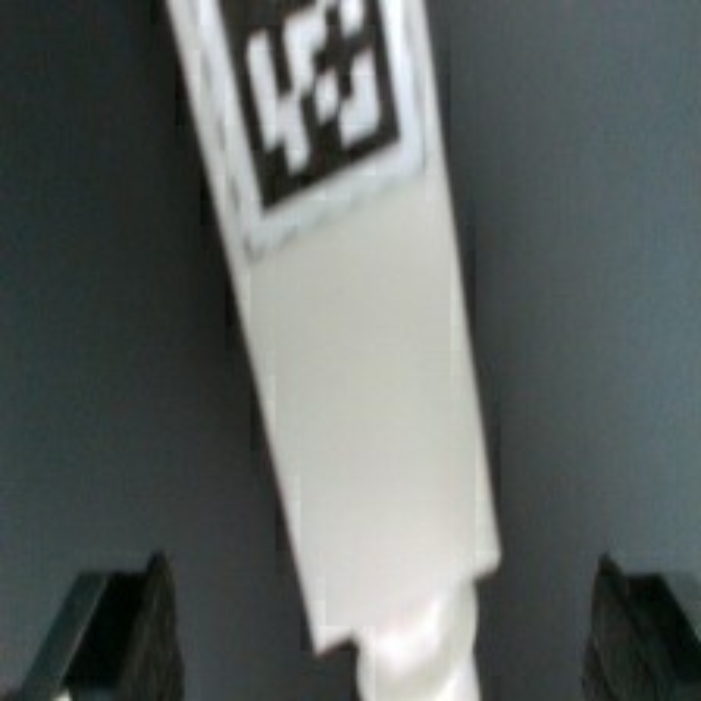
From where this photo was taken, how far away is the spot at (627, 530)?
11.4 centimetres.
how far is it the spot at (211, 524) to the spot at (136, 317)
2.9 centimetres.
Give me the range from the camera to the spot at (577, 524).
11.3 centimetres.
